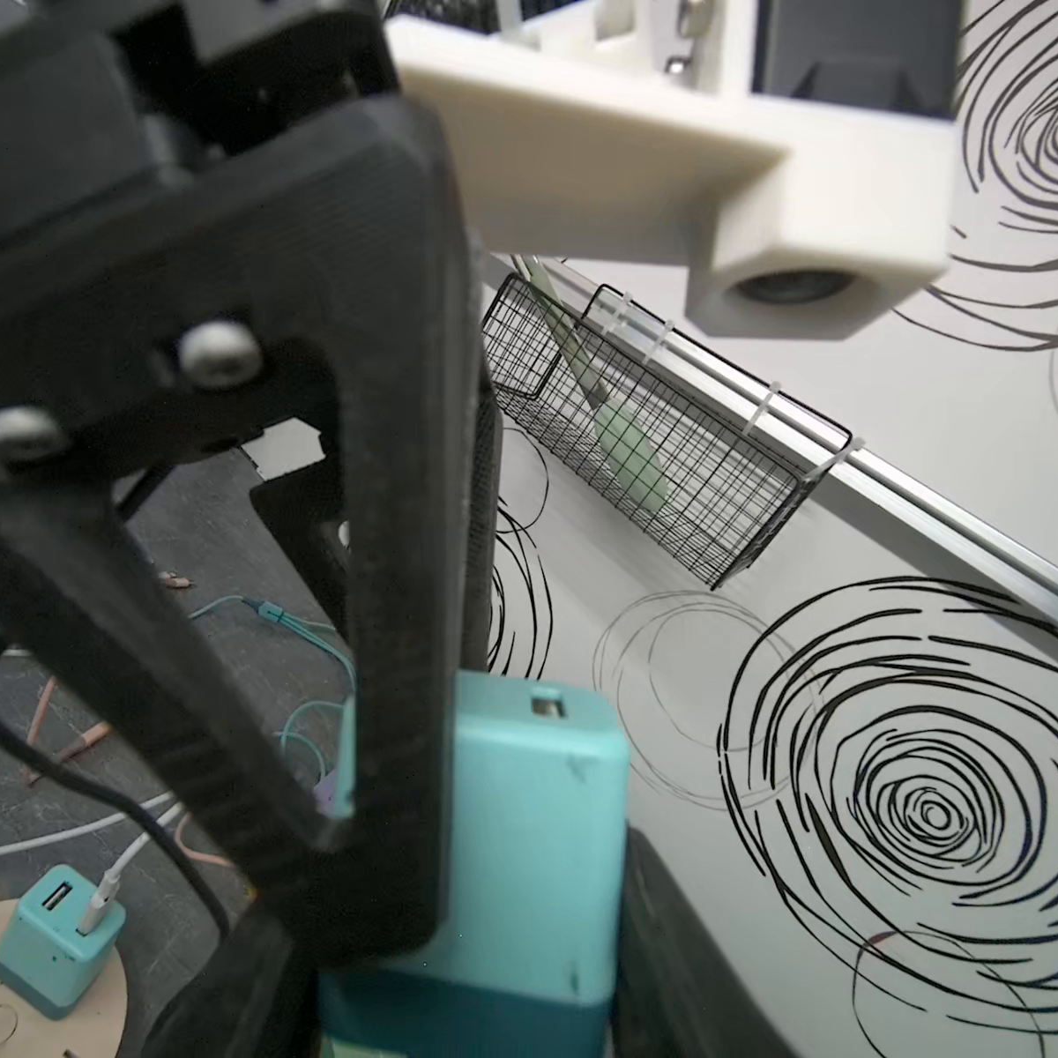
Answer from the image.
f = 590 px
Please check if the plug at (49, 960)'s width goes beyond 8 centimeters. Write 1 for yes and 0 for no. 0
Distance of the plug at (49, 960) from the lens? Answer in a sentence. Measured from the camera, the plug at (49, 960) is 9.8 inches away.
